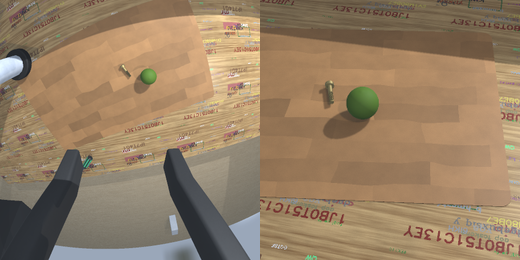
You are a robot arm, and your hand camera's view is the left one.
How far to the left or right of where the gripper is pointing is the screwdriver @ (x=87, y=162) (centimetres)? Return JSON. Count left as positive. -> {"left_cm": 12.7}
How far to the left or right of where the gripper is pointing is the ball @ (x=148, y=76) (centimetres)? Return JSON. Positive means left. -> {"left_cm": -5.7}
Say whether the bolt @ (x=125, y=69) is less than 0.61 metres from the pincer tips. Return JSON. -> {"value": true}
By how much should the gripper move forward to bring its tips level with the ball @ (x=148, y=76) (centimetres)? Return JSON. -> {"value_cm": 26.5}
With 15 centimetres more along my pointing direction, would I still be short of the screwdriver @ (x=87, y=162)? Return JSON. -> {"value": true}
